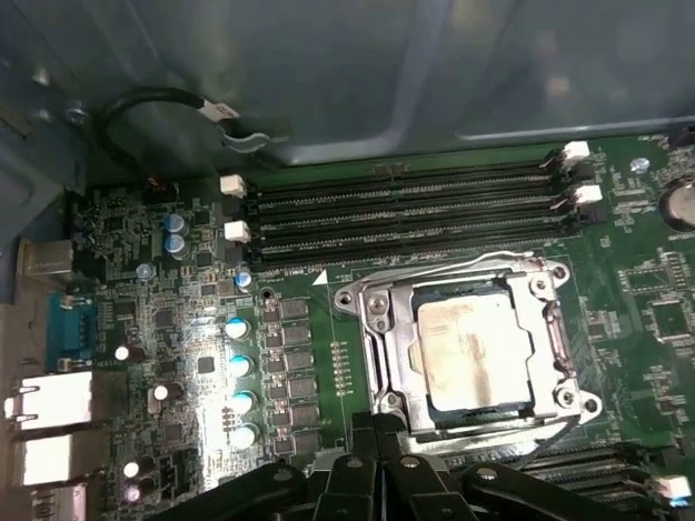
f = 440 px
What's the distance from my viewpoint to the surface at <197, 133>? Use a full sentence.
The picture puts the surface at <197, 133> at a depth of 169 mm.
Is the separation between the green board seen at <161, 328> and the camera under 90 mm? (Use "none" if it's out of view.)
no
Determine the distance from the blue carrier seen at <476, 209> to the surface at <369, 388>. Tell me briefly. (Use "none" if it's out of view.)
none
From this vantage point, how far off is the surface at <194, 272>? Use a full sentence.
The surface at <194, 272> has a depth from the camera of 186 mm.
